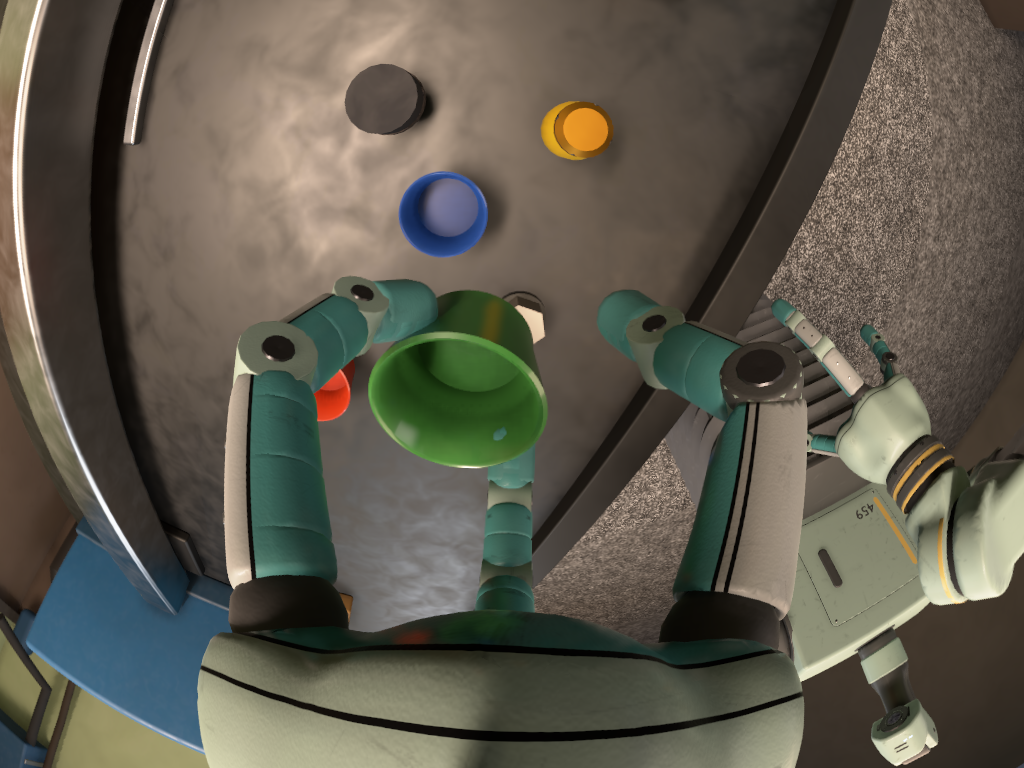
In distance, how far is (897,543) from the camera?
33.4 cm

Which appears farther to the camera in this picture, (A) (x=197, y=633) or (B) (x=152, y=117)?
(A) (x=197, y=633)

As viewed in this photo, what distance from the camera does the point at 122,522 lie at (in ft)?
1.541

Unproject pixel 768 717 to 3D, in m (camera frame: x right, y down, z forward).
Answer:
(0.028, 0.036, 0.027)

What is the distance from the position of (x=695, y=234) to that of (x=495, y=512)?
38.3 cm

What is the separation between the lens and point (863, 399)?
0.737ft

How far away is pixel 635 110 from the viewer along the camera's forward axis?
12.39 inches

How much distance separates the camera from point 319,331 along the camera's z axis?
81 mm

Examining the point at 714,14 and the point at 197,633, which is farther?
the point at 197,633

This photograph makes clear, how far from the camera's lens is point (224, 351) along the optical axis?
443 millimetres

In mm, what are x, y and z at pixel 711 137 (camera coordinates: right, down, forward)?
(205, -253, 326)

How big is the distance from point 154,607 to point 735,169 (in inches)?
58.93

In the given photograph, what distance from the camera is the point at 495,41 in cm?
27.5

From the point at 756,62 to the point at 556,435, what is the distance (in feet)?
1.723

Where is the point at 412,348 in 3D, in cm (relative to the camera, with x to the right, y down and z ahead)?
(-3.8, -1.4, 15.2)

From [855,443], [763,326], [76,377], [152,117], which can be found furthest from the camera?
[763,326]

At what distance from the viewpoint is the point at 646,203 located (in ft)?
1.212

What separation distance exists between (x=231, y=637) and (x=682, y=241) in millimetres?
459

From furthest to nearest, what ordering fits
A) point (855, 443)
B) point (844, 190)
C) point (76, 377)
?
point (844, 190)
point (76, 377)
point (855, 443)

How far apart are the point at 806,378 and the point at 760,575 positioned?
0.610m

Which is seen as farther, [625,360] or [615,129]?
[625,360]

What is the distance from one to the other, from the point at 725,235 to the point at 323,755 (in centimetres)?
48.7

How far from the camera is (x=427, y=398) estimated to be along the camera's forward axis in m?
0.160
